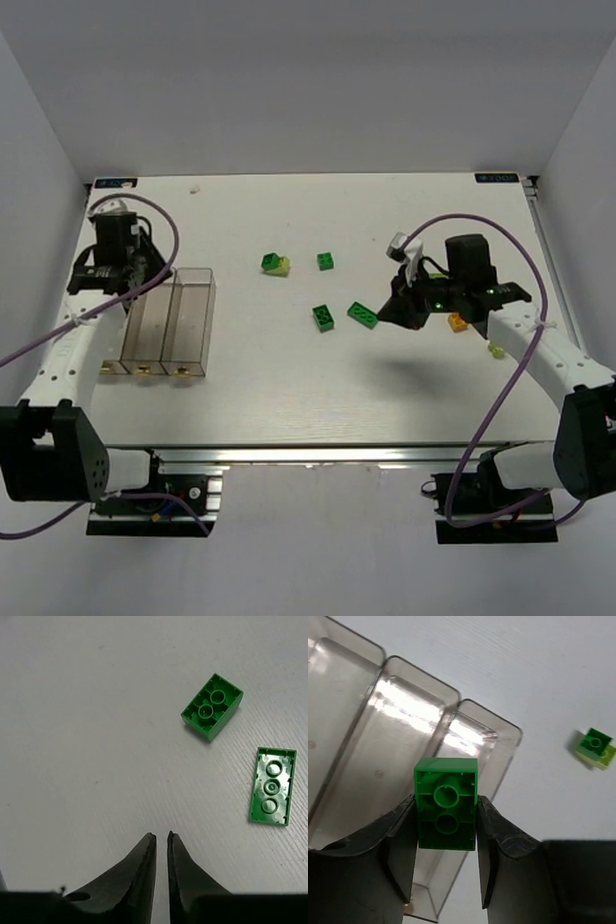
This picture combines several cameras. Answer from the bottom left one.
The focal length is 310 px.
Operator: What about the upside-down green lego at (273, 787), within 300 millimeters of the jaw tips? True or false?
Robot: true
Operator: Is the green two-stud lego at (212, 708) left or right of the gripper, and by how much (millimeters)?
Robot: right: 38 millimeters
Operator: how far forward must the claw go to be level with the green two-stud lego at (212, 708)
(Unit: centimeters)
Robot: ~15.4 centimeters
